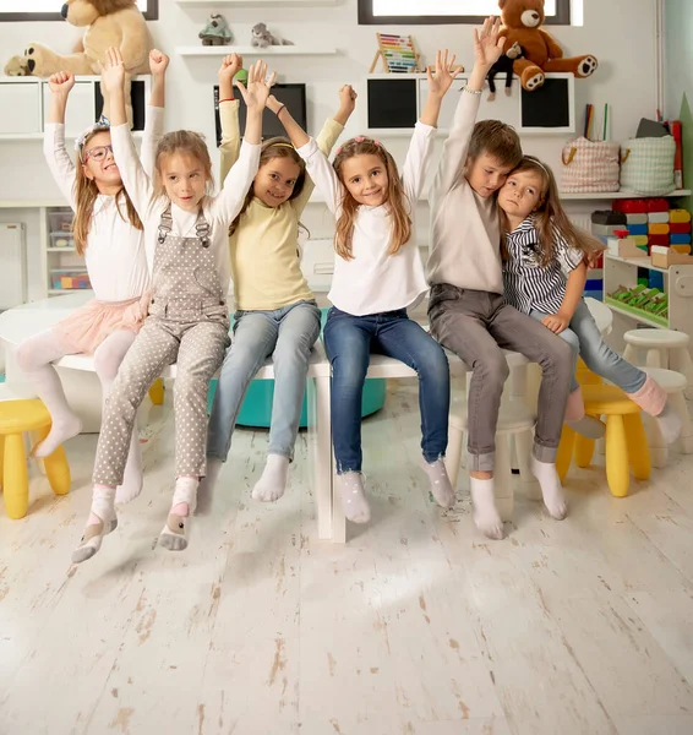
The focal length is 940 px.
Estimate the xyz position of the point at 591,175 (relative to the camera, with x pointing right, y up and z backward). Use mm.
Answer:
(1219, 952, -4691)

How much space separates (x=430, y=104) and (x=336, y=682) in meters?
1.44

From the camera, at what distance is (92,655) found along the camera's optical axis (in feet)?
5.78

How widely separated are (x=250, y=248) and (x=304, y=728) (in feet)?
4.40

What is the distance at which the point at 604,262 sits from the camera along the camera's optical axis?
15.0 ft

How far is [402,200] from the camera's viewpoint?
244cm

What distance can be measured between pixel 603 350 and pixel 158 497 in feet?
4.20

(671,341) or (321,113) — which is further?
(321,113)

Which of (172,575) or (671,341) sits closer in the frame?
(172,575)

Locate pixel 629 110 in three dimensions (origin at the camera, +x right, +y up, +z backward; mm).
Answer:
(1456, 1318, -4852)

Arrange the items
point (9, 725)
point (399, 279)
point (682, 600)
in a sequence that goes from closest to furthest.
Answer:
1. point (9, 725)
2. point (682, 600)
3. point (399, 279)

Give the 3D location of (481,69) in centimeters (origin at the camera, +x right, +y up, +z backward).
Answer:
(35, 76, -241)

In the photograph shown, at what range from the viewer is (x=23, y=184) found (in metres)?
4.82

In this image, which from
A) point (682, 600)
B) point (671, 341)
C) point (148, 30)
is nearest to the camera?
point (682, 600)

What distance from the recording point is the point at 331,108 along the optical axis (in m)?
4.73

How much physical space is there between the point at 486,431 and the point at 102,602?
0.96 meters

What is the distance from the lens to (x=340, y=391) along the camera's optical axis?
2.21m

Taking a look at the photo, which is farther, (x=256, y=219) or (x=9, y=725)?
(x=256, y=219)

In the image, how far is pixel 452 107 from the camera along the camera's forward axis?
4629mm

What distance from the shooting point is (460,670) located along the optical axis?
1694 mm

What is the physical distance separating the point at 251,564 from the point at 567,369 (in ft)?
2.98

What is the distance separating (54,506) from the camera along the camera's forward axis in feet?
8.46

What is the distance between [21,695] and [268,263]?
1262mm
